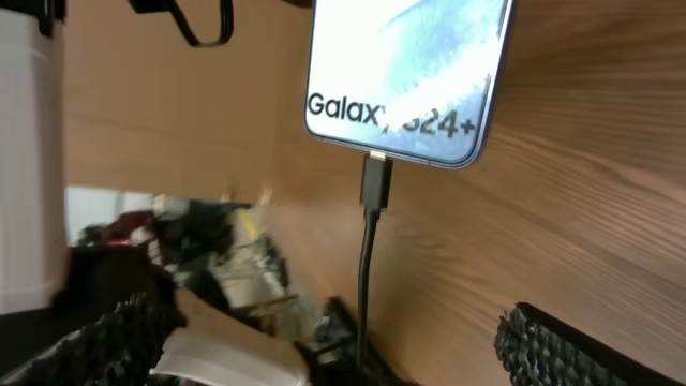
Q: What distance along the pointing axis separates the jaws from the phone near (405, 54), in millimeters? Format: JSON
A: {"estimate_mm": 52}
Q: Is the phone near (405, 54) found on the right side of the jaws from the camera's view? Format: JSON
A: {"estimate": true}
